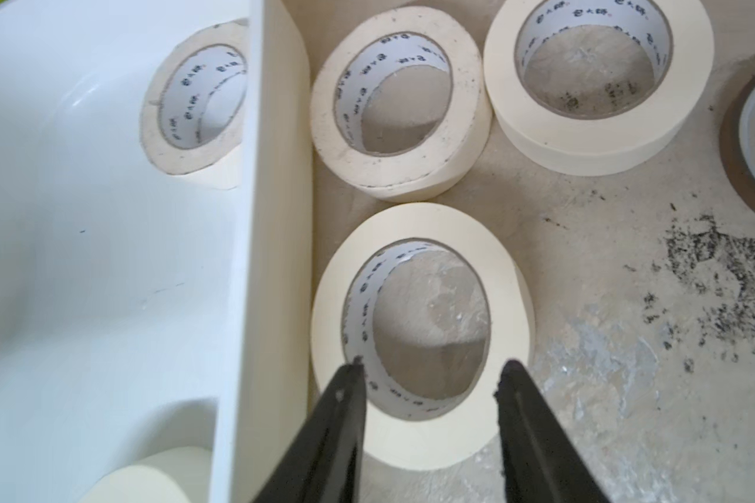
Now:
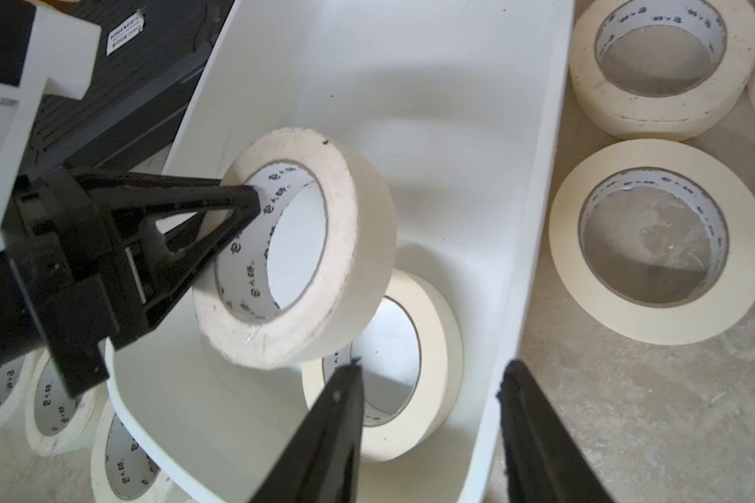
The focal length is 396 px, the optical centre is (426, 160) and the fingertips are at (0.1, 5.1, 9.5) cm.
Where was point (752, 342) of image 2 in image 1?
[554, 407]
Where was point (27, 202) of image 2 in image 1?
out of view
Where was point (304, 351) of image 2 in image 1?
out of view
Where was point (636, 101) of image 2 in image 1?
[379, 165]
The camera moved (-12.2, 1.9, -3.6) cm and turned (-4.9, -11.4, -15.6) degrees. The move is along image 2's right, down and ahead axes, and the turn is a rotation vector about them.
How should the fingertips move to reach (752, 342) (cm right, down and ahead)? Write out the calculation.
Same point in image 1: (554, 407)
Lens distortion: small
With the camera's turn undone = (554, 407) rotated by (4.9, 11.4, 15.6) degrees = (567, 413)
Parallax in x = 567 - 752 = -185 px
Pixels from centre = 567 - 426 = 141 px
Depth = (focal length * move right - pixels from centre * move ahead) / parallax = (396 * (-12.2) - 141 * (-3.6)) / (-185) = (-4831.2 - (-507.6)) / (-185) = -4323.6 / (-185) = 23.4 cm
Right of the camera ~ 19.3 cm
Down from the camera ~ 10.1 cm
Offset = (right, down, depth) - fingertips = (19.3, 10.1, 23.4) - (0.1, 5.1, 9.5) = (19.2, 5.0, 13.9) cm
Would the fingertips close on that exact spot? no
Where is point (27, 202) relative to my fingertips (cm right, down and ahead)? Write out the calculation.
Same point in image 1: out of view, so can't triangulate
Depth by eye ~ 16.9 cm
Right of the camera = (x - centre x) * depth / focal length = (27 - 426) * 16.9 / 396 = -17.0 cm
Down from the camera = (y - centre y) * depth / focal length = (202 - 160) * 16.9 / 396 = 1.8 cm
Offset = (right, down, depth) - fingertips = (-17.0, 1.8, 16.9) - (0.1, 5.1, 9.5) = (-17.1, -3.3, 7.4) cm
Would the fingertips close on that exact spot? no
